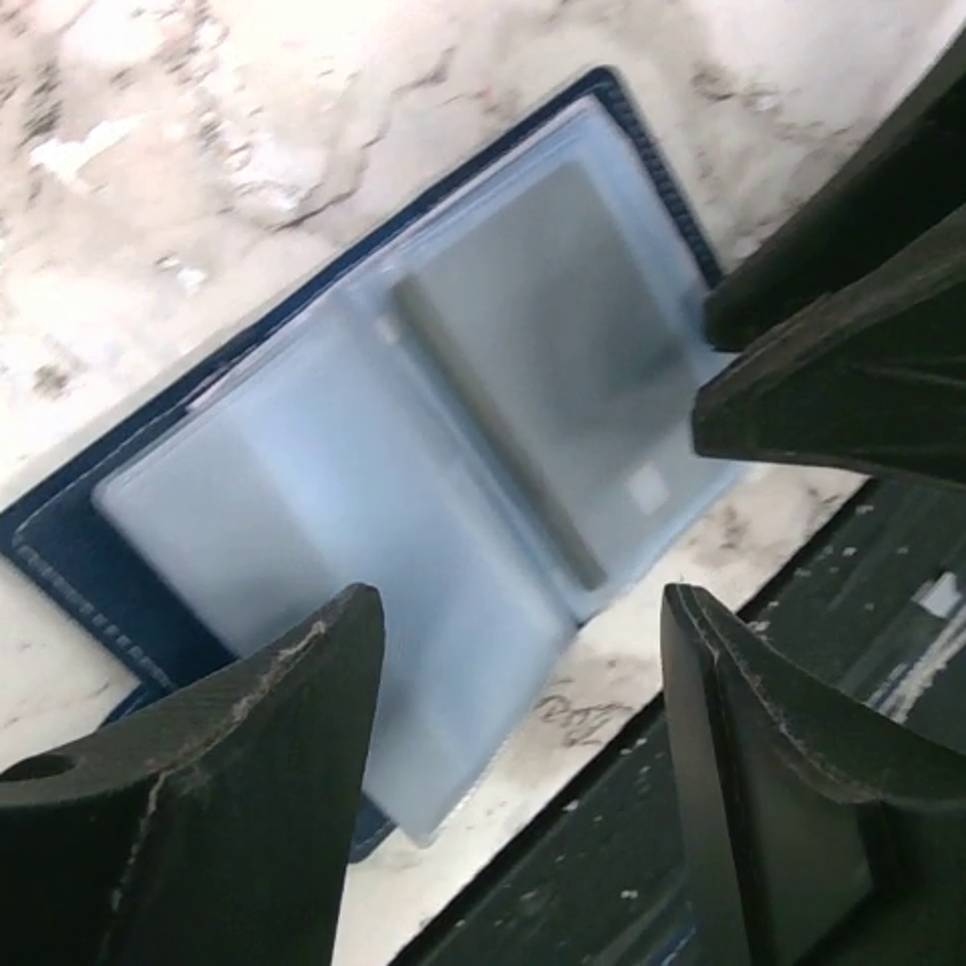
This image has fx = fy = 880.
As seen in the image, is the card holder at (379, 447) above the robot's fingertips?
Yep.
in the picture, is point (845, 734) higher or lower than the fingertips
Lower.
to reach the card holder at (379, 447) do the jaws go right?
Nope.
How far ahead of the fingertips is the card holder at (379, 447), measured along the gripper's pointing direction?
About 3.7 cm.
